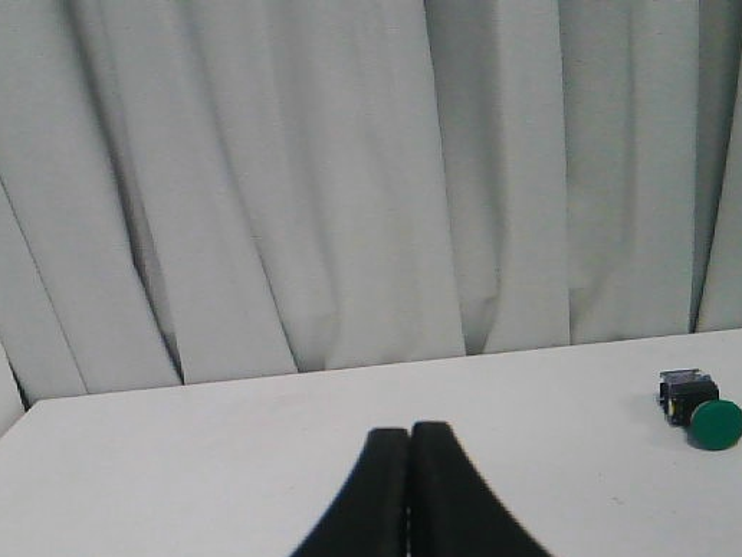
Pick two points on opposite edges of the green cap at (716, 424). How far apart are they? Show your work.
Real span ≈ 3.5 cm
Endpoints: (716, 400), (716, 449)
Apparent span = 449 − 400 = 49 px
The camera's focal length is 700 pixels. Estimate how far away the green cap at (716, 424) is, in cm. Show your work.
Depth = focal length × real span ÷ apparent span = 700 × 3.5 ÷ 49 = 50.0 cm
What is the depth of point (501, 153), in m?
0.600
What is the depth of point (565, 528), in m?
0.448
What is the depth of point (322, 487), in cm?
51.5
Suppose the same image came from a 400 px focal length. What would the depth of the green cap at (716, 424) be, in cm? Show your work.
Depth = focal length × real span ÷ apparent span = 400 × 3.5 ÷ 49 = 28.6 cm
